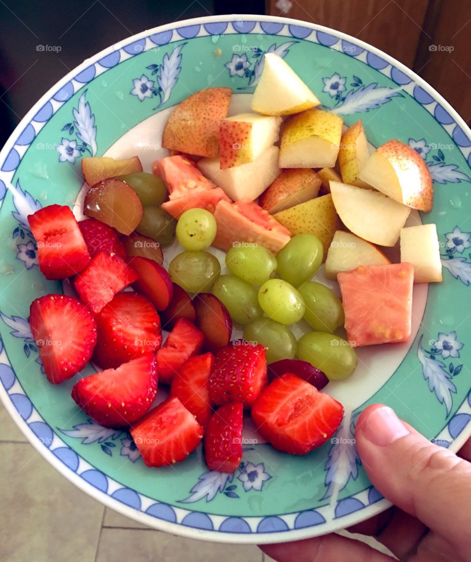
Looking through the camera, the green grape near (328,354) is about 309 mm away.
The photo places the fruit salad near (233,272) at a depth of 329 mm.
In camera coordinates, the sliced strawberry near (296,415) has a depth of 291 mm.
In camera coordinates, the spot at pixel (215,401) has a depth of 300 mm.
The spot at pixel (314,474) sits 289 mm from the camera.
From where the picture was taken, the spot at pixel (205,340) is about 318 mm away.
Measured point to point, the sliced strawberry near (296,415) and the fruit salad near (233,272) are 69 mm apart.
